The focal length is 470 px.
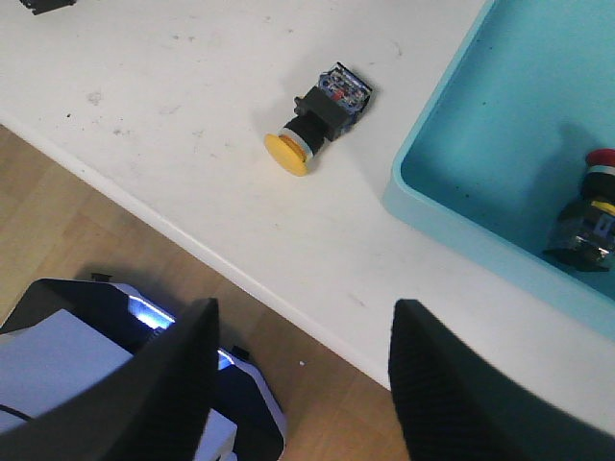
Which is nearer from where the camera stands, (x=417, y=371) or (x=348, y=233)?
(x=417, y=371)

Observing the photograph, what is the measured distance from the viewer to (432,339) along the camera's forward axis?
9.2cm

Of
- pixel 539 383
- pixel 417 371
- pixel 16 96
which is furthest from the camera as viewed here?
pixel 16 96

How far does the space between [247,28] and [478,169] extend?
7.84 inches

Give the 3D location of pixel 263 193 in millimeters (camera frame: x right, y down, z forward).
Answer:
(-29, -19, 339)

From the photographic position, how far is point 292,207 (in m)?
0.34

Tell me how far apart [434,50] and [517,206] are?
129mm

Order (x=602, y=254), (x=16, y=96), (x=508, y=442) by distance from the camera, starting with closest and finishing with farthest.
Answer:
(x=508, y=442), (x=602, y=254), (x=16, y=96)

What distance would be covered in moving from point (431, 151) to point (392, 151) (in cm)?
2.8

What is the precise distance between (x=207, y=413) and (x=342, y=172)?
0.25 meters

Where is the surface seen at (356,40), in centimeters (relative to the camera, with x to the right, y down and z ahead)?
(3.9, -13.4, 35.6)

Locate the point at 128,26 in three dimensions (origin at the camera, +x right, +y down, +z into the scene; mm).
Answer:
(-131, -144, 355)

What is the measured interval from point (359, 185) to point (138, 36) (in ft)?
0.65

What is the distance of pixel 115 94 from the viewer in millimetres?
348

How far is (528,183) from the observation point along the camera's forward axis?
1.109 ft

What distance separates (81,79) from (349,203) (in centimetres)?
21.6

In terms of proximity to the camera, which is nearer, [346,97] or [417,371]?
[417,371]

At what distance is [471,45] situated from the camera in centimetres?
25.4

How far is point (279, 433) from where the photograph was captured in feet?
2.95

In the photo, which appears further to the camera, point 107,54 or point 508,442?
point 107,54

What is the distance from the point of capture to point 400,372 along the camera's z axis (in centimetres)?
10.7

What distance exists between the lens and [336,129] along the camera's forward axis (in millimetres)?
318

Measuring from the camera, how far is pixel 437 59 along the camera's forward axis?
13.90 inches
